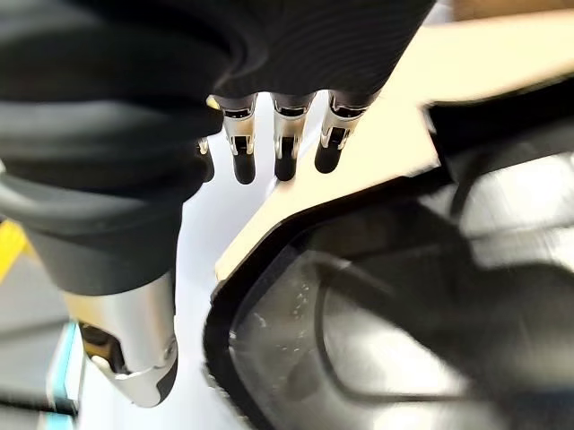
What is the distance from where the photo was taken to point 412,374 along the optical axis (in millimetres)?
115

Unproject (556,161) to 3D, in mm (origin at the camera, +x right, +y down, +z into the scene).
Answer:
(120, -29, 120)

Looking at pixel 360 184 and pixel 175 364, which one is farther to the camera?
pixel 360 184

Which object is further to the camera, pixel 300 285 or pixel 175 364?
pixel 300 285

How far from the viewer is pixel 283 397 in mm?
134

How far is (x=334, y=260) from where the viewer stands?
0.15 metres

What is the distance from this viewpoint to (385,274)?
136mm

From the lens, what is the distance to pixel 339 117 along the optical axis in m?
0.12

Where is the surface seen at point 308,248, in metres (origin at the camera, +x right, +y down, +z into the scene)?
(0.019, 0.011, 0.159)

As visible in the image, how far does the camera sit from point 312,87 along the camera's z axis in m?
0.09

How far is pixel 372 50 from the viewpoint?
72mm

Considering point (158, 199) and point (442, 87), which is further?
point (442, 87)

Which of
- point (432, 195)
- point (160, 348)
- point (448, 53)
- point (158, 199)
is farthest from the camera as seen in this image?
point (448, 53)

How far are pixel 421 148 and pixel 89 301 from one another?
0.510ft

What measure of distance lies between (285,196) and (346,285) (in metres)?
0.06

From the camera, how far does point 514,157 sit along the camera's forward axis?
0.421 feet

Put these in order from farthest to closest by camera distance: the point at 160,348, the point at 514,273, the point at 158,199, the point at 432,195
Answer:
the point at 432,195 > the point at 514,273 > the point at 160,348 > the point at 158,199

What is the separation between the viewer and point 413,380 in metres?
0.11

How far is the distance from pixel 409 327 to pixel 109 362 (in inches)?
4.42

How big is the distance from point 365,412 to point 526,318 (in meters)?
0.07

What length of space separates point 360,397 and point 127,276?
10.9 cm

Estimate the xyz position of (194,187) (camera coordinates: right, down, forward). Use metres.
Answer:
(-0.018, -0.010, 0.064)

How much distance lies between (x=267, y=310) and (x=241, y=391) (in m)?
0.04
